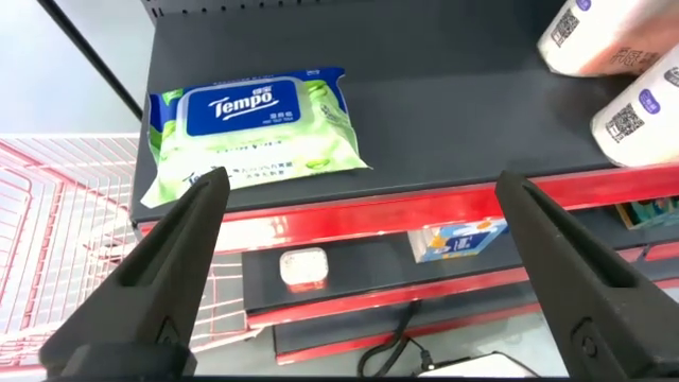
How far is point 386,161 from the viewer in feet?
1.14

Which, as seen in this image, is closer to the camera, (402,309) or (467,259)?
(467,259)

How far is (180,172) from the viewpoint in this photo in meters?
0.30

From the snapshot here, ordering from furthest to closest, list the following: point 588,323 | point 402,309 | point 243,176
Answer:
1. point 402,309
2. point 243,176
3. point 588,323

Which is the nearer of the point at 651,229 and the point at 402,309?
the point at 651,229

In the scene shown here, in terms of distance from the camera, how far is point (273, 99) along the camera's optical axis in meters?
0.31

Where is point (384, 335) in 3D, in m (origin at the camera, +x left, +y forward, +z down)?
(-0.148, 1.081, 0.430)

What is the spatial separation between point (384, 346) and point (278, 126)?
3.244ft

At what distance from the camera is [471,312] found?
110.9cm

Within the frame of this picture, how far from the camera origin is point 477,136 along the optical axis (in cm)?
36.6

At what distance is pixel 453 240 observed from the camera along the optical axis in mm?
629

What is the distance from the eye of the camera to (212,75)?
408 millimetres

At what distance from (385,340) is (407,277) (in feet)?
1.55

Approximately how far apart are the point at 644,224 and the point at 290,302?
79.2 cm

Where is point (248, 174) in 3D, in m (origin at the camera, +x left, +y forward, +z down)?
(0.078, 0.308, -0.020)

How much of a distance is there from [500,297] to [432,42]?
95.9 centimetres

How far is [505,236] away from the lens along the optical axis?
0.77m

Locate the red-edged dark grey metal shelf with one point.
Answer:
(446, 117)
